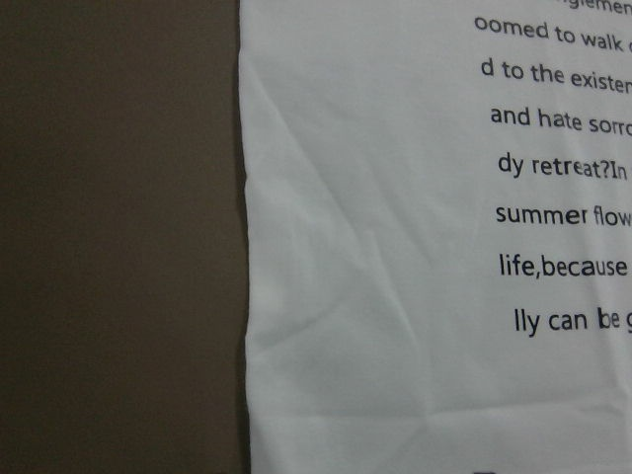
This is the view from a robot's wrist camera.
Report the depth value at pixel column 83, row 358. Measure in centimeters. 14.6
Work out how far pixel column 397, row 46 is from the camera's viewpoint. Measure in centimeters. 19.5
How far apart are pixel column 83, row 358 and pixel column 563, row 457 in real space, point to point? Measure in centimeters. 18.2
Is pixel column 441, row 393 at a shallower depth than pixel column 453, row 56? yes
